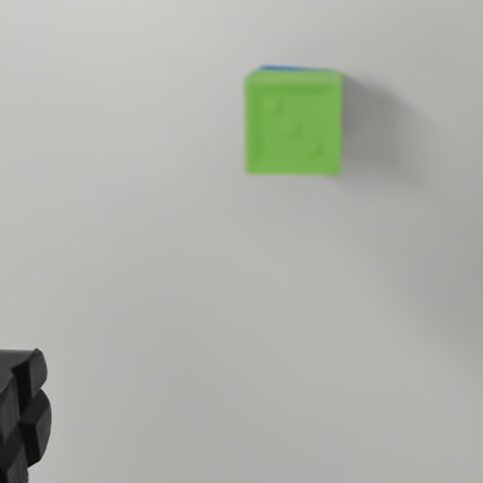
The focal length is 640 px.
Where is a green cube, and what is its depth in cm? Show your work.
Pixel: (293, 106)
Opposite edges: (245, 121), (340, 121)
Span in the image = 340 - 245 = 95 px
Physical span ~ 5.2 cm
Distance from the camera = focal length * physical span / span in the image = 640 * 5.2 / 95 = 35.0 cm
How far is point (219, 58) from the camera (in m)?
0.444
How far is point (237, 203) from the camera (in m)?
0.471
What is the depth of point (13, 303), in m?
0.491
